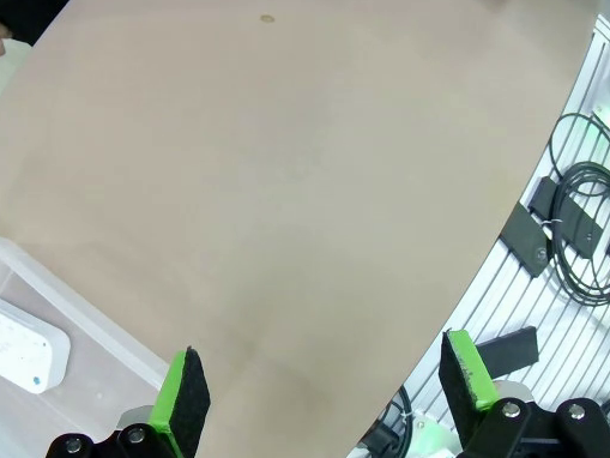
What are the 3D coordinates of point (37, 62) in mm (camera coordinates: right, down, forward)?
(-332, -207, 441)

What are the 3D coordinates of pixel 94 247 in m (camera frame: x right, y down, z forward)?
(-0.231, 0.020, 0.438)

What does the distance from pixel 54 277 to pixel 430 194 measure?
0.43 m

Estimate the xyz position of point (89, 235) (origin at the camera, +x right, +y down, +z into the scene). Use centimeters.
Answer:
(-23.7, 0.7, 43.8)

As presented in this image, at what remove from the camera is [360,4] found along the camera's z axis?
46.8cm

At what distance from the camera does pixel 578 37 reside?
487 millimetres

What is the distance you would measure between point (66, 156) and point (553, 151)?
2.325 feet

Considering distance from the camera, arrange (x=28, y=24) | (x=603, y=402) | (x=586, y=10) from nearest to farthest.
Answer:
(x=586, y=10), (x=28, y=24), (x=603, y=402)

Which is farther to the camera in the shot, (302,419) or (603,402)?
(603,402)

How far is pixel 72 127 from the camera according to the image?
0.44 meters

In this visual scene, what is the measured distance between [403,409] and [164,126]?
0.49 m

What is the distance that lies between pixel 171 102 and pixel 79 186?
140mm

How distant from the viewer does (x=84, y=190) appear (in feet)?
1.44

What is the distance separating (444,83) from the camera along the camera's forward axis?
470 mm

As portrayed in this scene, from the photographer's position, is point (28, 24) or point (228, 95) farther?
point (28, 24)

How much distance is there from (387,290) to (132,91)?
0.36 m

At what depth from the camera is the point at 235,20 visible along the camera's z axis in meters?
0.46

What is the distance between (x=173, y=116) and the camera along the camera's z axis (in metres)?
0.45

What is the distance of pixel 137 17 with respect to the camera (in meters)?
0.45

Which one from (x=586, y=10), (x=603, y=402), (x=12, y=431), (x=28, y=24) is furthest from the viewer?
(x=603, y=402)

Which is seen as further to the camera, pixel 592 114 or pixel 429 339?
pixel 592 114

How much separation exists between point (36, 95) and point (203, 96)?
0.21m

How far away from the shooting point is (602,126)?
0.64 m
